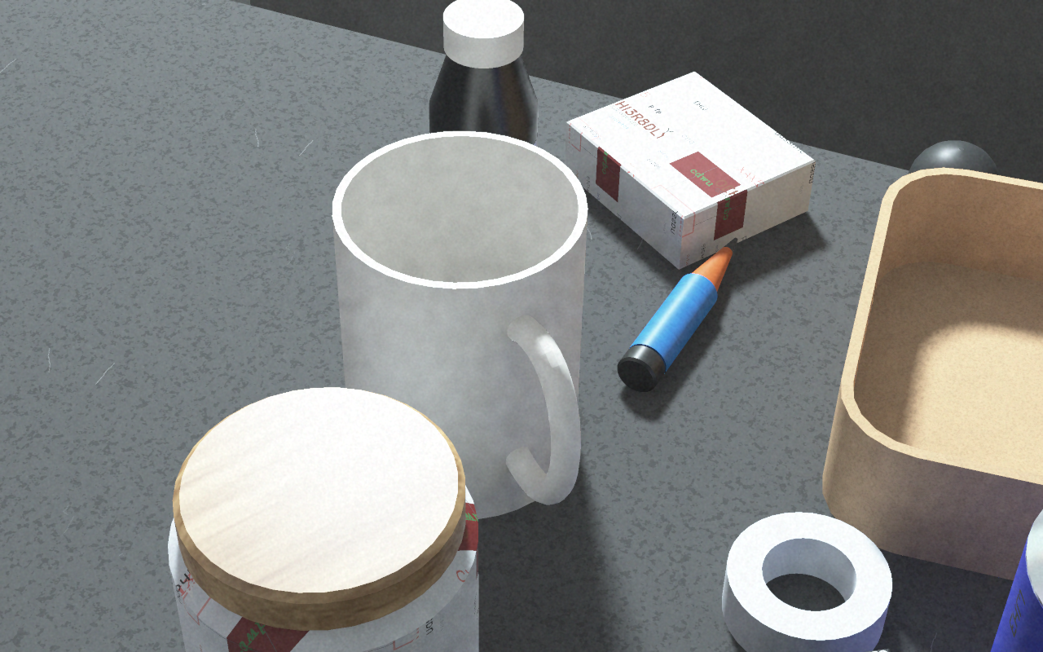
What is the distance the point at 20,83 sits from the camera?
0.82 meters

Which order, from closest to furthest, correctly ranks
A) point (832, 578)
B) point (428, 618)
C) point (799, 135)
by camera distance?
point (428, 618) < point (832, 578) < point (799, 135)

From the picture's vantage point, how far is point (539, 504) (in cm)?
62.4

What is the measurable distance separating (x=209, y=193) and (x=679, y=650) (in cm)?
31.6

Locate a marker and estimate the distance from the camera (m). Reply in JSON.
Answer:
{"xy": [674, 323], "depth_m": 0.674}

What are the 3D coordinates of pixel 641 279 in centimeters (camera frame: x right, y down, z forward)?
(5.1, -2.0, 72.0)

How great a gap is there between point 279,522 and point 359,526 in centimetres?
2.2

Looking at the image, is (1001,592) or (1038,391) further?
(1038,391)

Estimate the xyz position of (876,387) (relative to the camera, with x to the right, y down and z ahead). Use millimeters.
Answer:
(139, 24, 668)

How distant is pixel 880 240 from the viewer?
0.66 meters

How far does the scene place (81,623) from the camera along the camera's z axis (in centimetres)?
58.0

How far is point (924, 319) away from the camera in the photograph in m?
0.70

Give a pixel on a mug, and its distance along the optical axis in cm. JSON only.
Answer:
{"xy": [470, 328], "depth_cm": 55.5}

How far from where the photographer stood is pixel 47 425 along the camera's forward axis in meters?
0.65

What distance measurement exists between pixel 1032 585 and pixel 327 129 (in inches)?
17.21

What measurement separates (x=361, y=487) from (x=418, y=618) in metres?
0.04

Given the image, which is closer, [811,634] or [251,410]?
[251,410]

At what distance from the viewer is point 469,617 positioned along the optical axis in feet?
1.58

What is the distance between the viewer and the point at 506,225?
0.63 meters
